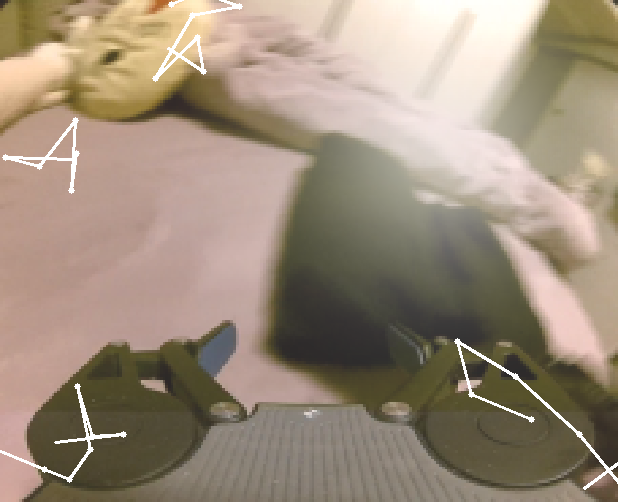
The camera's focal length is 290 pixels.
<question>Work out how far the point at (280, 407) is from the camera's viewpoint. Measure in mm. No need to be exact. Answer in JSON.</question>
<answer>{"value_mm": 63}</answer>
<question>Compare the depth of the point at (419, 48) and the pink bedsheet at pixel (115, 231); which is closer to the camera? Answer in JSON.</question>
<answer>{"value": "pink bedsheet at pixel (115, 231)"}</answer>
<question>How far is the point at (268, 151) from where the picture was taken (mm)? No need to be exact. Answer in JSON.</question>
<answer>{"value_mm": 441}</answer>
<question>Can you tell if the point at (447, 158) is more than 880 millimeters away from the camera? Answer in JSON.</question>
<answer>{"value": false}</answer>
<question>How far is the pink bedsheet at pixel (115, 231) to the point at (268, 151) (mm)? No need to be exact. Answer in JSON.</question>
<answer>{"value_mm": 281}</answer>
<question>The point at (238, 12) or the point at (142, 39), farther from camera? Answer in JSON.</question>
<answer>{"value": "point at (238, 12)"}</answer>
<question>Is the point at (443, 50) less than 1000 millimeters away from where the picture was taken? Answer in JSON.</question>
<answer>{"value": false}</answer>
